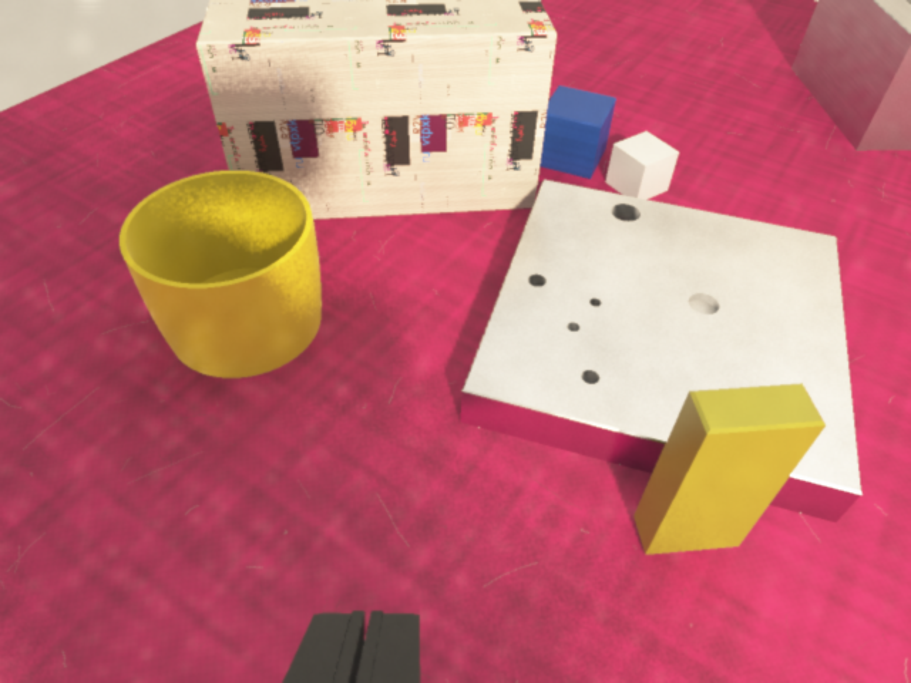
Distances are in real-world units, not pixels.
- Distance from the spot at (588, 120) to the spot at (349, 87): 11.2 centimetres
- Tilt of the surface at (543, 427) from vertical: 0 deg
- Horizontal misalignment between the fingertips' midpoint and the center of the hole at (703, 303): 17.5 centimetres
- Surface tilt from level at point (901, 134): 90 deg
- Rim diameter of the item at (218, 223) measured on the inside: 5.8 centimetres
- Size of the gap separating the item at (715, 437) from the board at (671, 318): 0.6 centimetres
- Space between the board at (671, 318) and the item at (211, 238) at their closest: 6.1 centimetres
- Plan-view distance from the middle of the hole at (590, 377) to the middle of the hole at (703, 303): 5.7 centimetres
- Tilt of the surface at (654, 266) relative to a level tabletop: 0 deg
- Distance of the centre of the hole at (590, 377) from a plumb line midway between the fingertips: 12.1 centimetres
